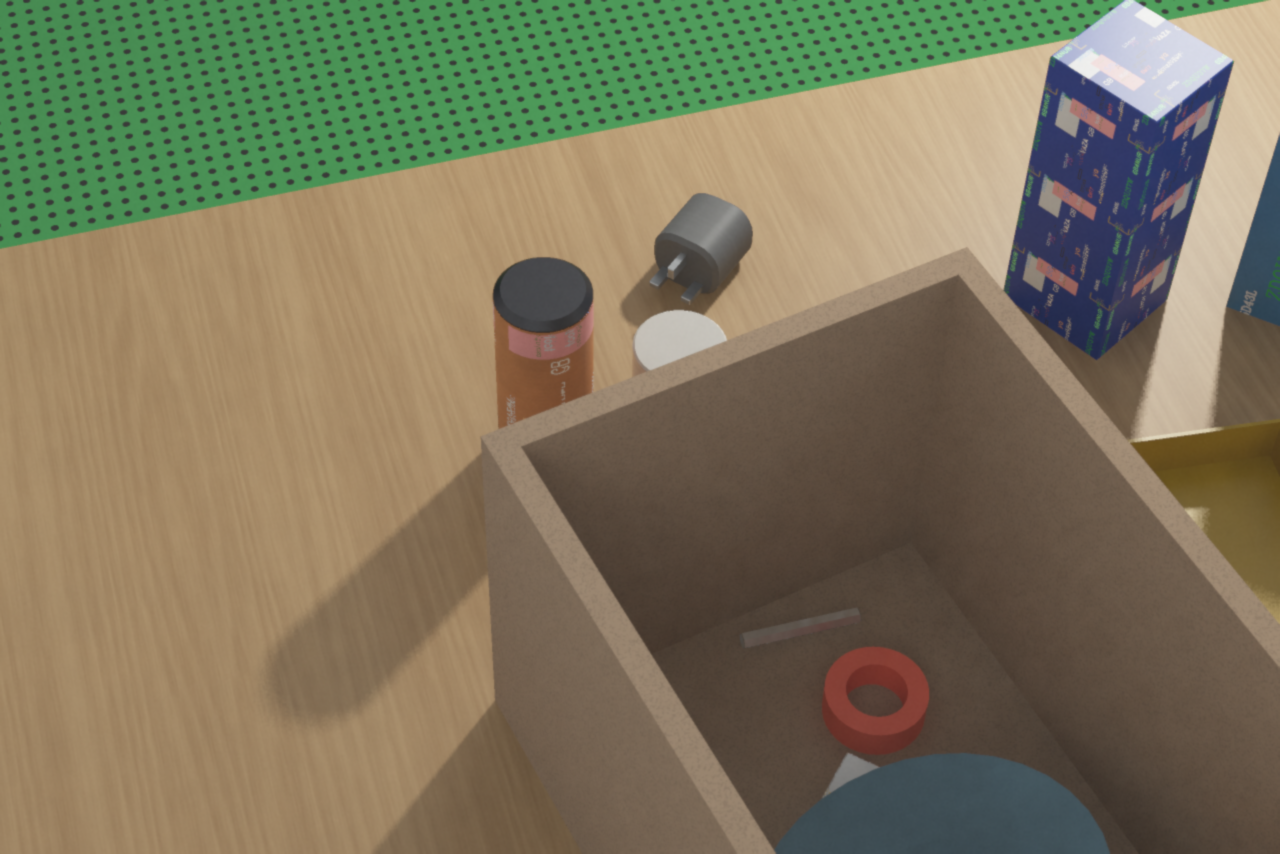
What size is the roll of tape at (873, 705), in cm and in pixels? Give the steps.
True size ≈ 5.7 cm
Opposite edges: (864, 752), (885, 648)
Apparent size = sqrt((885 - 864)^2 + (752 - 648)^2) = 106 px
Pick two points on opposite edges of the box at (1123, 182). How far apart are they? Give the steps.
True size ≈ 10.0 cm
Opposite edges: (1030, 156), (1194, 202)
Apparent size = sqrt((1194 - 1030)^2 + (202 - 156)^2) = 170 px
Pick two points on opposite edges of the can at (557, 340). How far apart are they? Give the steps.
True size ≈ 5.2 cm
Opposite edges: (495, 344), (593, 339)
Apparent size = sqrt((593 - 495)^2 + (344 - 339)^2) = 98 px
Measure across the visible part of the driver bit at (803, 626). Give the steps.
True size ≈ 6.7 cm
Opposite edges: (740, 641), (860, 614)
Apparent size = sqrt((860 - 740)^2 + (641 - 614)^2) = 123 px
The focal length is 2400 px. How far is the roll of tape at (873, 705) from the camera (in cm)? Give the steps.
Distance from the camera = focal length * true size / apparent size = 2400 * 5.7 / 106 = 129.1 cm
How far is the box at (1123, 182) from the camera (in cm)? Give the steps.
Distance from the camera = focal length * true size / apparent size = 2400 * 10.0 / 170 = 141.2 cm
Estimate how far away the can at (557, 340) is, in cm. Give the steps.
Distance from the camera = focal length * true size / apparent size = 2400 * 5.2 / 98 = 127.3 cm
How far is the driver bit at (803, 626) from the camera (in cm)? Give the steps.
Distance from the camera = focal length * true size / apparent size = 2400 * 6.7 / 123 = 130.7 cm
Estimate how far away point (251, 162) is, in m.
2.356
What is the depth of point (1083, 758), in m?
1.219
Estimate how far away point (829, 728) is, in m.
1.242
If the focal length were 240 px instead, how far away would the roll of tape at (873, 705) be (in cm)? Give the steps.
Distance from the camera = focal length * true size / apparent size = 240 * 5.7 / 106 = 12.9 cm
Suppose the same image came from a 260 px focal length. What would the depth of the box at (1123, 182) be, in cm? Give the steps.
Distance from the camera = focal length * true size / apparent size = 260 * 10.0 / 170 = 15.3 cm
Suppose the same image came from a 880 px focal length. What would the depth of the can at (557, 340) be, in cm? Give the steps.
Distance from the camera = focal length * true size / apparent size = 880 * 5.2 / 98 = 46.7 cm
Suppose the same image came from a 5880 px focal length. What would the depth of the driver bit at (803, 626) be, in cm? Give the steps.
Distance from the camera = focal length * true size / apparent size = 5880 * 6.7 / 123 = 320.3 cm
